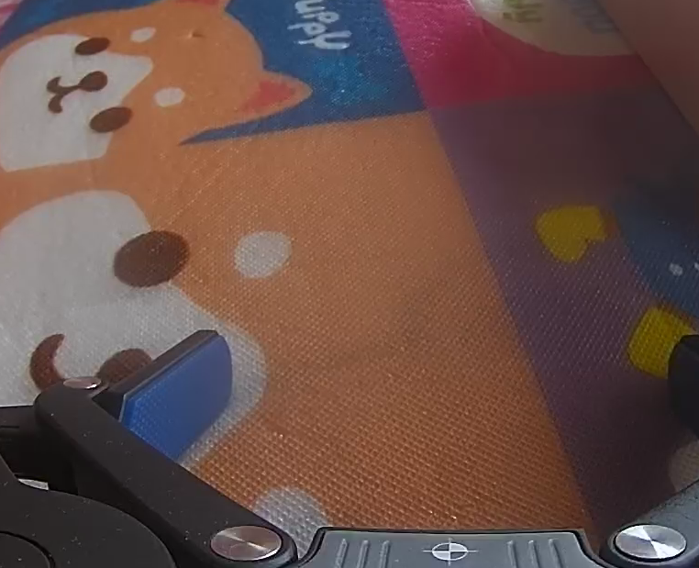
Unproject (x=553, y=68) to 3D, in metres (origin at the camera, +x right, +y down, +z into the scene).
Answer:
(0.079, -0.083, 0.249)

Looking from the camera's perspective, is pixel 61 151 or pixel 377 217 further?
pixel 61 151

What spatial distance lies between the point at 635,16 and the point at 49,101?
244 mm

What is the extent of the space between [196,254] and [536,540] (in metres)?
0.147

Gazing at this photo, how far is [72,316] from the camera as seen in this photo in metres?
0.180

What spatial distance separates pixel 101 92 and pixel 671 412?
0.235 m

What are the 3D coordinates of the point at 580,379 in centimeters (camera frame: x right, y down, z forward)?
(5.3, 2.3, 15.4)

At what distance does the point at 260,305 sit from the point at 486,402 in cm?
6.4

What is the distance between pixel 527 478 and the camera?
0.139m

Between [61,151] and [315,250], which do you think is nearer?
[315,250]

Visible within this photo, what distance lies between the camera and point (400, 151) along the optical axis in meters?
0.219

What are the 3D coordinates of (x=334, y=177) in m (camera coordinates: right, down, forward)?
(-0.005, -0.033, 0.213)

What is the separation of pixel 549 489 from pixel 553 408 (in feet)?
0.068

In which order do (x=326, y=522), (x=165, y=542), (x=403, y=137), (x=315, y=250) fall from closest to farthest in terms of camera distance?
(x=165, y=542)
(x=326, y=522)
(x=315, y=250)
(x=403, y=137)

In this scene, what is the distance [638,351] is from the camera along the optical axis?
0.514ft

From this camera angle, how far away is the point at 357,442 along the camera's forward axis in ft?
0.492

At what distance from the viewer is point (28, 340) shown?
0.575 ft

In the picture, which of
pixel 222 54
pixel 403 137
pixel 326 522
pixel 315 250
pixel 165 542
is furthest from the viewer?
pixel 222 54

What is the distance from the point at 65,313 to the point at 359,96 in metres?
0.129

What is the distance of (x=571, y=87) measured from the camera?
0.238 metres

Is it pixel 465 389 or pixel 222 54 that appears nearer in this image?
pixel 465 389

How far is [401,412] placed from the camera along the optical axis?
0.506 feet

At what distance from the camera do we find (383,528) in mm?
134
